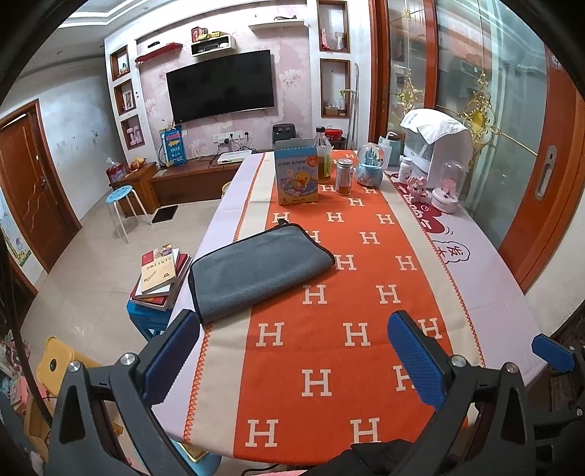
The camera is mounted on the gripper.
### Give me the range from the camera to the spot at x=361, y=114.
177 cm

### Distance of the spot at x=112, y=312 from the lens?
122 cm

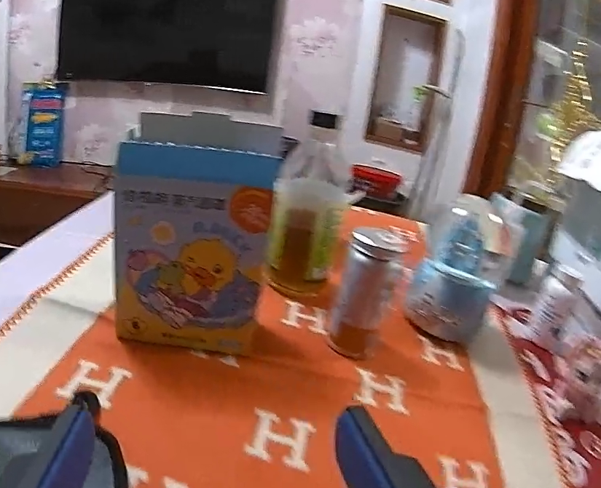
### Give me the range from the camera to the spot at x=368, y=383.
38 cm

### Distance of the spot at x=489, y=408 from the lens?
37 cm

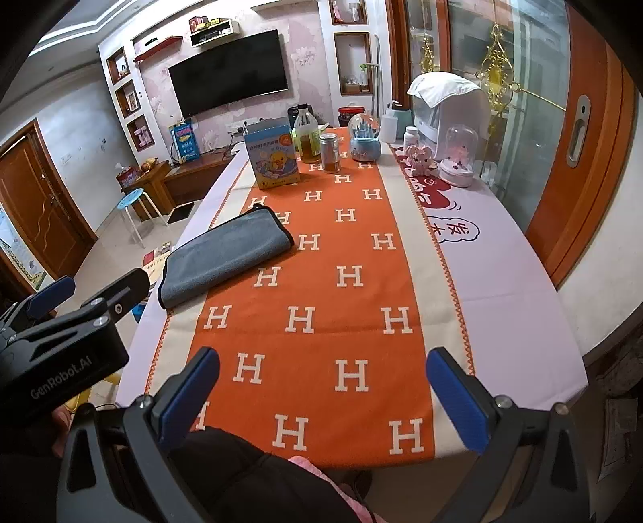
### Give me the range from the camera to the spot at x=453, y=223.
48 cm

### Distance of the spot at x=500, y=161 from the lens?
65 cm

